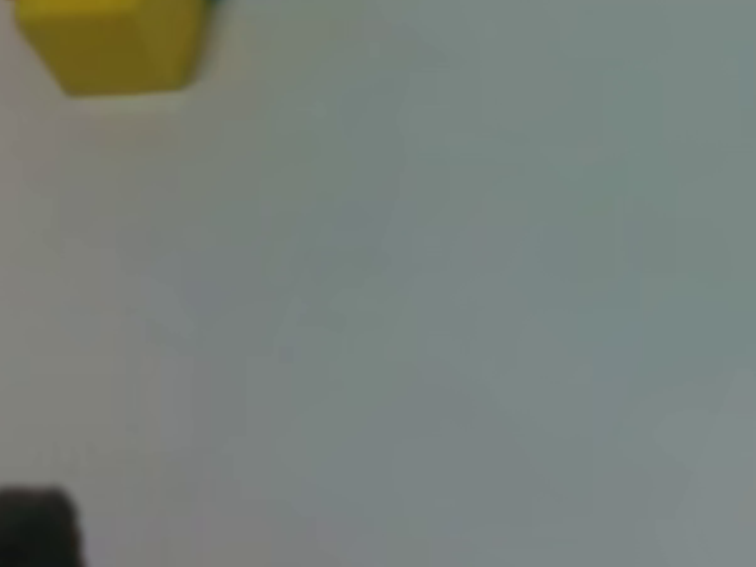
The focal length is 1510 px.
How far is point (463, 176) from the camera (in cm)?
44.3
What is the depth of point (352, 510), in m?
0.383
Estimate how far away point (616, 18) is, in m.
0.471
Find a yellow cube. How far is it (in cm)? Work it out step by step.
Position in the image: (109, 11)
Edge pixels: (16, 6), (207, 6)
Apparent size = 207 − 16 = 191 px
Actual size ≈ 5.9 cm
Depth = focal length × actual size ÷ apparent size = 1510 × 5.9 ÷ 191 = 46.6 cm
